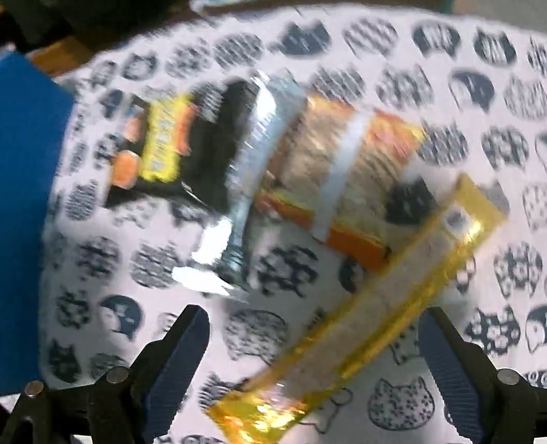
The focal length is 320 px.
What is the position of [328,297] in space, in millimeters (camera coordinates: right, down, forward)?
(34, 48, 197)

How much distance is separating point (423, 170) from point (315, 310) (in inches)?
4.68

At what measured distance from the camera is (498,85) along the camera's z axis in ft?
0.618

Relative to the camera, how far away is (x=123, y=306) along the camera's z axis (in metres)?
0.217

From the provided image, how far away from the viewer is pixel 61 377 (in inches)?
8.11

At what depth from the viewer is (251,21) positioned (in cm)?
23.8

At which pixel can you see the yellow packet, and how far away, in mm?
[358,317], 154 mm

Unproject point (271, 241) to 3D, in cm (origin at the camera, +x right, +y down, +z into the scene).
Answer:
(-0.1, 1.3, 21.3)

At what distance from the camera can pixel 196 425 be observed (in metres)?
0.185

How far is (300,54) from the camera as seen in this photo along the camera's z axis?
22.9cm

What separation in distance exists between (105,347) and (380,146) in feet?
0.788

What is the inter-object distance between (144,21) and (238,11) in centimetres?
42.7

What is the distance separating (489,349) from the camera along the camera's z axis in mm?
160

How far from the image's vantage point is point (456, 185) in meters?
0.193

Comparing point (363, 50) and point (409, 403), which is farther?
point (363, 50)

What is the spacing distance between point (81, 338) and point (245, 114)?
0.689 feet

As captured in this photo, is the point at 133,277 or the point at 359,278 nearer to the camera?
the point at 359,278

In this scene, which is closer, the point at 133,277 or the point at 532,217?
the point at 532,217
